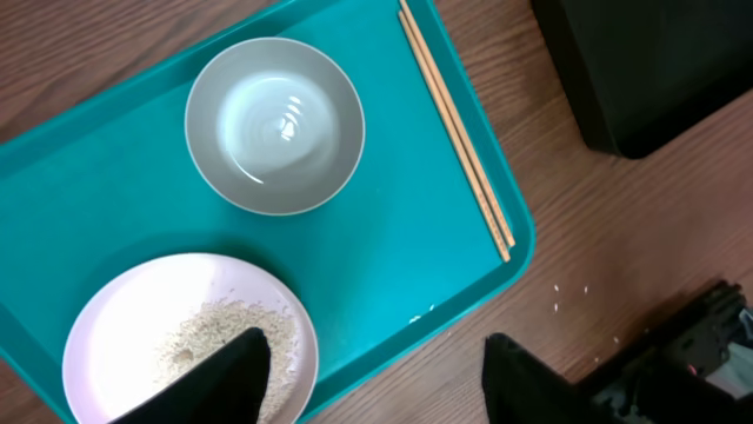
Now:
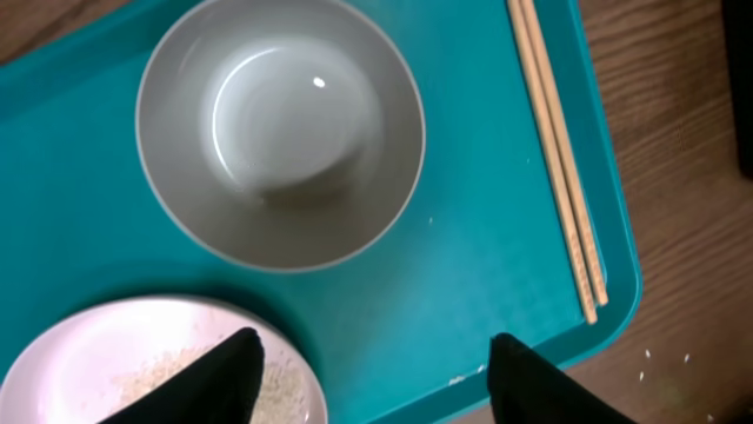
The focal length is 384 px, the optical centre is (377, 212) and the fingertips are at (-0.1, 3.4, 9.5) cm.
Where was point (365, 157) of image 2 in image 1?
[327, 147]
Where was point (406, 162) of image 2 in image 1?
[354, 143]
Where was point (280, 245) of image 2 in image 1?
[274, 205]
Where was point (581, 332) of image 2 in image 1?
[502, 270]
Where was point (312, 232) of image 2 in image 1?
[295, 197]
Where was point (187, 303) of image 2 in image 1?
[206, 259]
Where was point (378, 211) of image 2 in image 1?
[335, 179]
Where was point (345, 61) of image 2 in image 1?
[311, 84]
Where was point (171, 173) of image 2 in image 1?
[202, 158]
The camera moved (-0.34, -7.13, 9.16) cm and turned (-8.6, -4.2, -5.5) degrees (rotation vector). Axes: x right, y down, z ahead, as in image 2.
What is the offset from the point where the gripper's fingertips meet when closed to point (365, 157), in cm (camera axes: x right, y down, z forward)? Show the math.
Match in image 1: (327, 147)
Lens distortion: small
With the camera's turn undone = (327, 147) rotated by (8.6, 4.2, 5.5) degrees = (364, 83)
Disparity in y = 83 - 157 = -74 px
Pixels from centre = 83 - 212 = -129 px
Depth = (focal length × move down - pixels from centre × move ahead) / disparity = (384 × (-7.13) - (-129) × 9.16) / (-74) = (-2737.92 - (-1181.64)) / (-74) = -1556.28 / (-74) = 21.0 cm
Right of the camera = (x - centre x) × depth / focal length = (365 - 377) × 21.0 / 384 = -0.7 cm
Down from the camera = (y - centre y) × depth / focal length = (157 - 212) × 21.0 / 384 = -3.0 cm
From the fingertips = (right, down, depth) - fingertips = (-0.7, -3.0, 21.0) - (-0.1, 3.4, 9.5) = (-0.6, -6.4, 11.5) cm
Would the fingertips close on that exact spot? no
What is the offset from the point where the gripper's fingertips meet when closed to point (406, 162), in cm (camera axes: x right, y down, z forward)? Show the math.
Match in image 1: (354, 143)
Lens distortion: small
With the camera's turn undone = (354, 143) rotated by (8.6, 4.2, 5.5) degrees = (392, 81)
Disparity in y = 81 - 162 = -81 px
Pixels from centre = 81 - 212 = -131 px
Depth = (focal length × move down - pixels from centre × move ahead) / disparity = (384 × (-7.13) - (-131) × 9.16) / (-81) = (-2737.92 - (-1199.96)) / (-81) = -1537.96 / (-81) = 19.0 cm
Right of the camera = (x - centre x) × depth / focal length = (406 - 377) × 19.0 / 384 = 1.4 cm
Down from the camera = (y - centre y) × depth / focal length = (162 - 212) × 19.0 / 384 = -2.5 cm
From the fingertips = (right, down, depth) - fingertips = (1.4, -2.5, 19.0) - (-0.1, 3.4, 9.5) = (1.5, -5.9, 9.5) cm
Would the fingertips close on that exact spot? no
